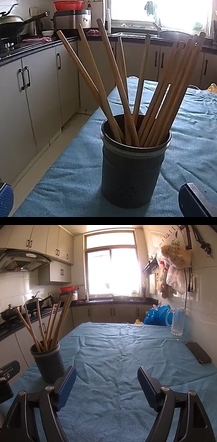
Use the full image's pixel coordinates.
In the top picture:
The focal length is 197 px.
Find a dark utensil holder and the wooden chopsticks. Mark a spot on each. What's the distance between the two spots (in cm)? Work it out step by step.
Dark utensil holder: pixel (135, 169), depth ≈ 20.3 cm
Wooden chopsticks: pixel (160, 99), depth ≈ 23.4 cm
Difference in the image plane ≈ 8.9 cm
Depth difference = 23.4 - 20.3 = 3.1 cm
Straight-line distance = √(difference in the image plane² + depth difference²) = √(8.9² + 3.1²) = 9.4 cm
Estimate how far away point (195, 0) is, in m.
1.524
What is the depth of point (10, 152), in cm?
105.5
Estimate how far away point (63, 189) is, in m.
0.262
